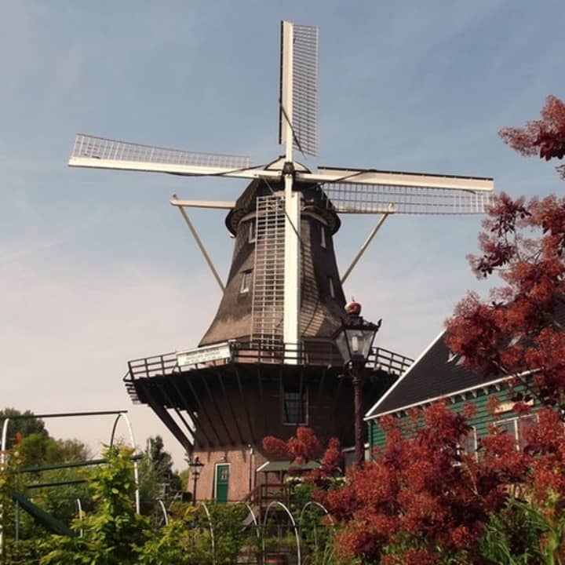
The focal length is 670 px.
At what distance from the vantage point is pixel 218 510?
16.6m

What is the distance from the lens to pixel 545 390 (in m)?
5.54

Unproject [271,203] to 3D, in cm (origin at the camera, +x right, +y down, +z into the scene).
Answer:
(-44, -331, 2830)

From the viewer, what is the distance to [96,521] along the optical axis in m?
6.45

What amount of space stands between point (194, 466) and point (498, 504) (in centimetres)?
2125

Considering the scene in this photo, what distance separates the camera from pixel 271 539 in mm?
16547

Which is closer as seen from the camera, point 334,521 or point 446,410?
point 446,410

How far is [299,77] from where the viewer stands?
31.5 m

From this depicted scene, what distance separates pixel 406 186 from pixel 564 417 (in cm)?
2469

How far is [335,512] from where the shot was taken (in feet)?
25.9

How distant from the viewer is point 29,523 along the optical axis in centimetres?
892

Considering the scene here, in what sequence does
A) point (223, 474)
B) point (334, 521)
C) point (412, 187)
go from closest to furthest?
point (334, 521) < point (223, 474) < point (412, 187)

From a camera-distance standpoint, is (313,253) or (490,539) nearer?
(490,539)

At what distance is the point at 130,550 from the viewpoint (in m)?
6.61

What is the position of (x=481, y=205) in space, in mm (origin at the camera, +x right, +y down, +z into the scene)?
(8641, -3324, 29266)

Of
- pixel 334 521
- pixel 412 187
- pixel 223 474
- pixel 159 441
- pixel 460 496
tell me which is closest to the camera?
pixel 460 496

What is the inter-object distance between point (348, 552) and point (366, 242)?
75.2 ft

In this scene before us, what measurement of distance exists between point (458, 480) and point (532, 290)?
67.8 inches

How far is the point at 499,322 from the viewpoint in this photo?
580cm

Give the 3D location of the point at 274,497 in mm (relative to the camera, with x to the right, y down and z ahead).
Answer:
(-268, 7014, 21938)

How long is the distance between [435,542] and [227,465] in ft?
65.0

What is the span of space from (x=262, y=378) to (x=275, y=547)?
9.83 meters

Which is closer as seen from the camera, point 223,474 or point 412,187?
point 223,474
